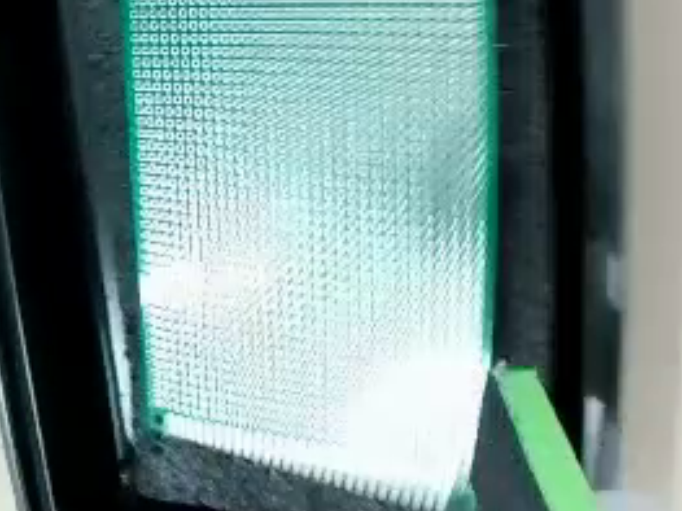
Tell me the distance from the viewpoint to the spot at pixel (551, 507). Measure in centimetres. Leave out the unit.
10.4
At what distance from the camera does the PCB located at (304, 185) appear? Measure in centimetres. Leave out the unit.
19.3
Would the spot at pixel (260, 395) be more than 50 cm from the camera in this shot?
no
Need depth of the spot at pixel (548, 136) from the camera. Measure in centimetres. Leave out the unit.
17.3
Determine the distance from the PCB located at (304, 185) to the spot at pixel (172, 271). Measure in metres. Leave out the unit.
0.039
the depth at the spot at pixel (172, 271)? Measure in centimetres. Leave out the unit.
20.9
